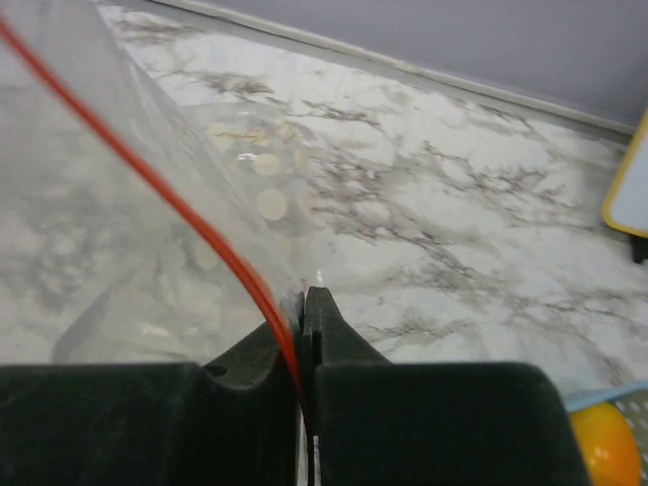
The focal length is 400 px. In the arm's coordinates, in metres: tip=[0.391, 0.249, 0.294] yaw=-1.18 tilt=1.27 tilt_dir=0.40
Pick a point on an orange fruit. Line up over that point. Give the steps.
Orange fruit: pixel (603, 434)
Spot straight below the gripper: (320, 366)
Offset right in the image ~ 0.240 m
Offset up in the image ~ -0.064 m
Image right, in the arm's axes = (cos(yaw), sin(yaw)) = (cos(-1.18), sin(-1.18)) = (0.381, -0.925)
Image up, in the arm's axes = (-sin(yaw), cos(yaw)) = (0.925, 0.381)
Move = offset right * image right + offset up * image up = 0.240 * (0.381, -0.925) + (-0.064) * (0.925, 0.381) = (0.032, -0.246) m
New position = tip + move = (0.391, 0.249) + (0.032, -0.246) = (0.423, 0.003) m
Distance to move = sqrt(0.032**2 + (-0.246)**2) = 0.248 m
Lined up to begin with (within 0.02 m)? 0.248 >= 0.02, so no
